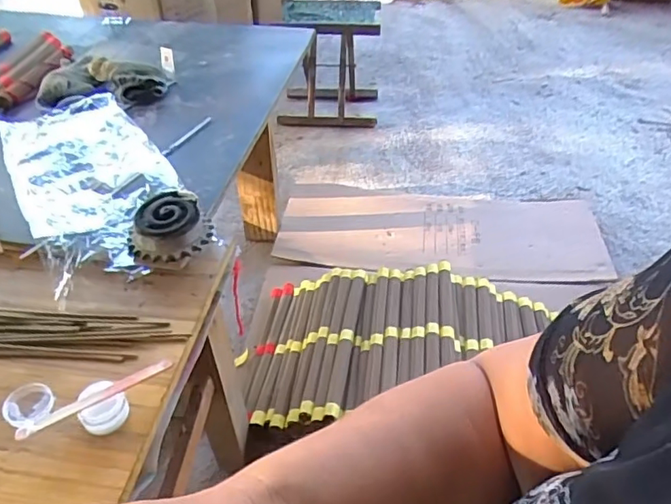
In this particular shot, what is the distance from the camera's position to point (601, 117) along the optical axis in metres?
1.642

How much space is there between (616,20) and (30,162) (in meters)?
2.296

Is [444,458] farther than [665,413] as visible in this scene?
Yes

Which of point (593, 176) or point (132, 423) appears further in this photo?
point (593, 176)

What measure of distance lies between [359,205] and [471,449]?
105.1cm

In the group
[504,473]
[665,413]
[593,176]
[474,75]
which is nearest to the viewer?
[665,413]

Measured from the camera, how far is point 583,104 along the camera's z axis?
1694 mm

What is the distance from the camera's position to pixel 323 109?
1655mm

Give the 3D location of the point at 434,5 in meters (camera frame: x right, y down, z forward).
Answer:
(0.422, -1.057, 2.323)

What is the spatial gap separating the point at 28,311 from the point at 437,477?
43.8 cm

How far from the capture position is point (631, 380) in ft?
0.713

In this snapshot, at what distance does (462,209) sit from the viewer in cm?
129.7

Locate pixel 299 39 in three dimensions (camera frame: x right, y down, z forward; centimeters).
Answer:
(-6.7, -39.5, 100.1)

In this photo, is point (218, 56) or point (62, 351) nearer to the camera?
point (62, 351)

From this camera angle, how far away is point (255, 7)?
2.578 meters

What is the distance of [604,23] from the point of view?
7.107ft

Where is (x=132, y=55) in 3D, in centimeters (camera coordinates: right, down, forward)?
(-38.8, -37.6, 102.8)

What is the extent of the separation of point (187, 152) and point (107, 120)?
13.5cm

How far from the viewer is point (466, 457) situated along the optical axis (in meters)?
0.279

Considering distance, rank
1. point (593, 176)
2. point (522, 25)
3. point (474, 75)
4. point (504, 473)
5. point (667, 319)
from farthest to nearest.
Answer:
point (522, 25), point (474, 75), point (593, 176), point (504, 473), point (667, 319)

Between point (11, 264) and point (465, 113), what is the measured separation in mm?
1384

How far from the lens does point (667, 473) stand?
0.169 m

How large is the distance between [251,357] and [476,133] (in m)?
0.972
